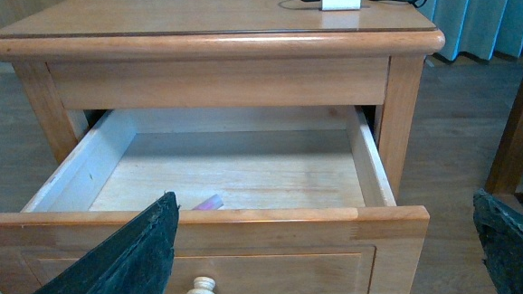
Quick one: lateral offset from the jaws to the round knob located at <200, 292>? Maybe 8.2 cm to the left.
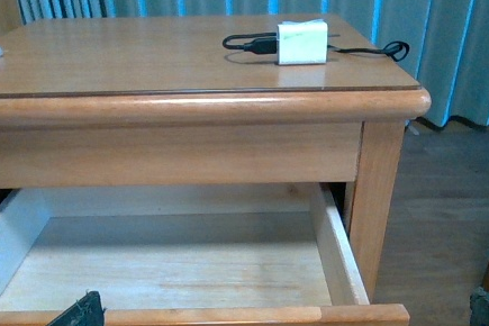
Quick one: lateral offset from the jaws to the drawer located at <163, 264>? Maybe 9.6 cm to the left.
